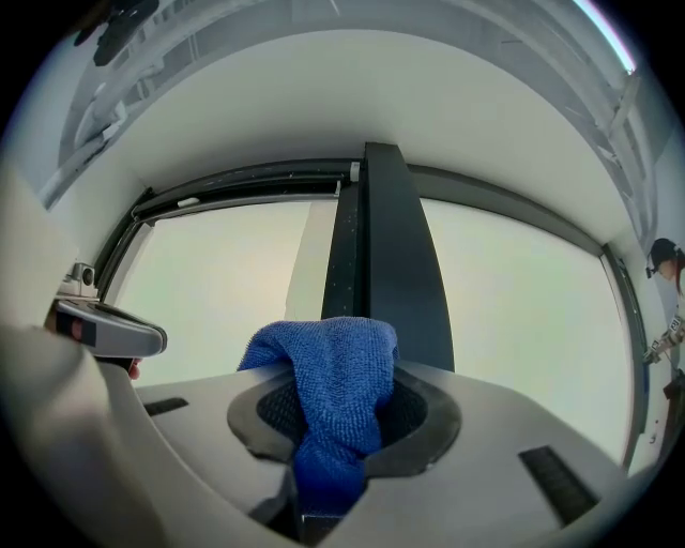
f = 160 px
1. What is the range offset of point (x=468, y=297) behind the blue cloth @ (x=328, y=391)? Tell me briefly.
19.7 cm more distance.
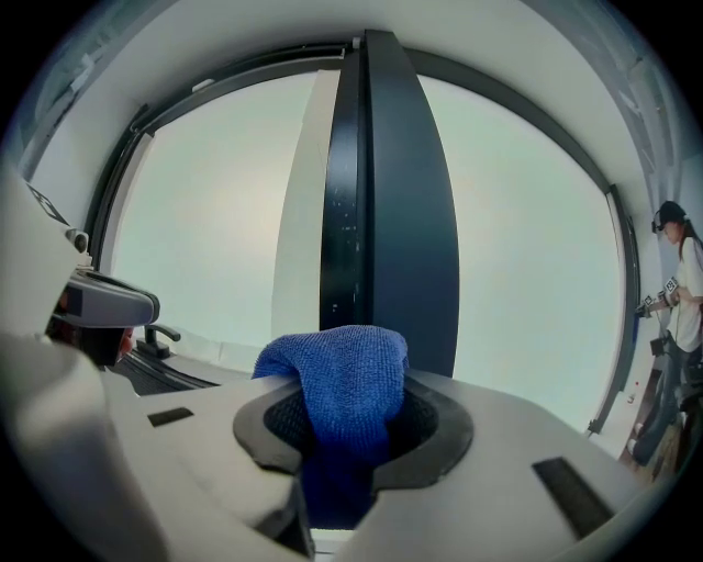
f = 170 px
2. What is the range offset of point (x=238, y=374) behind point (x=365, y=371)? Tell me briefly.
15.0 cm more distance.
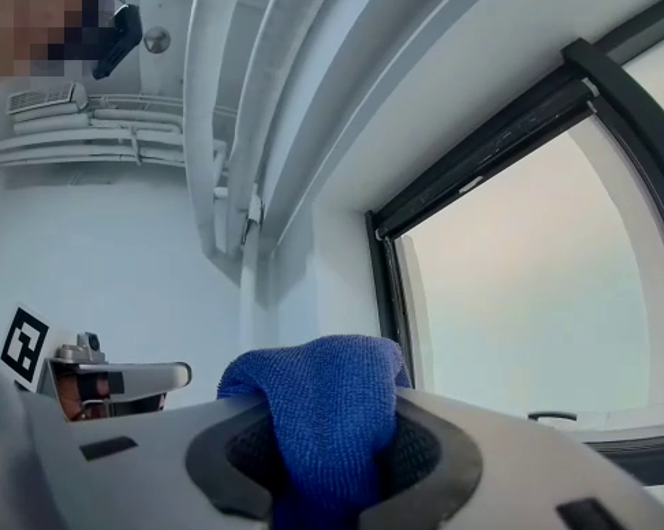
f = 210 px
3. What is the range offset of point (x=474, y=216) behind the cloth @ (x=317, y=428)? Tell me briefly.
51.2 cm more distance.
